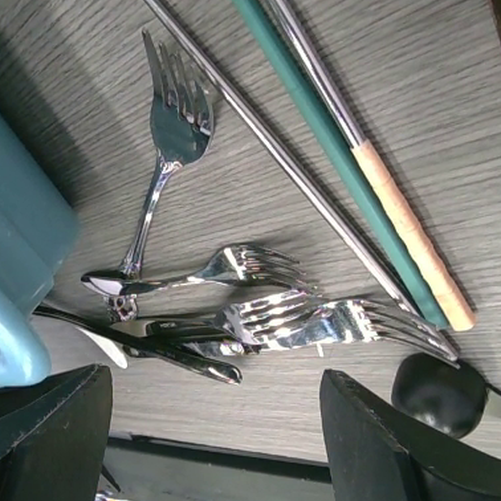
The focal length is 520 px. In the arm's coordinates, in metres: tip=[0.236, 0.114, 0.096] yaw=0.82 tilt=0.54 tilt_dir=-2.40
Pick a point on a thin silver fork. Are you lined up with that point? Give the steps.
Thin silver fork: at (182, 111)
Spot straight below the gripper: (328, 223)
Gap right in the image: about -0.062 m
Gap up in the image: about 0.030 m
Image right, in the arm's axes = (cos(yaw), sin(yaw)) = (cos(0.82), sin(0.82)) = (0.682, 0.731)
Image up, in the arm's axes = (-sin(yaw), cos(yaw)) = (-0.731, 0.682)
Move = gap right * image right + gap up * image up = -0.062 * (0.682, 0.731) + 0.030 * (-0.731, 0.682) = (-0.064, -0.025) m
Goal = tip + move = (0.236, 0.114) + (-0.064, -0.025) = (0.172, 0.089) m
Distance to move = sqrt((-0.064)^2 + (-0.025)^2) = 0.069 m
Lined up (within 0.02 m)? 0.069 >= 0.02, so no
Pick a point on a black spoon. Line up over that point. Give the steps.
Black spoon: at (443, 396)
Spot straight below the gripper: (328, 223)
Gap right in the image: about 0.064 m
Gap up in the image: about -0.052 m
Image right, in the arm's axes = (cos(yaw), sin(yaw)) = (cos(0.82), sin(0.82)) = (0.682, 0.731)
Image up, in the arm's axes = (-sin(yaw), cos(yaw)) = (-0.731, 0.682)
Move = gap right * image right + gap up * image up = 0.064 * (0.682, 0.731) + (-0.052) * (-0.731, 0.682) = (0.082, 0.011) m
Goal = tip + move = (0.236, 0.114) + (0.082, 0.011) = (0.318, 0.125) m
Distance to move = sqrt(0.082^2 + 0.011^2) = 0.083 m
Lined up before moving (within 0.02 m)? 0.083 >= 0.02, so no
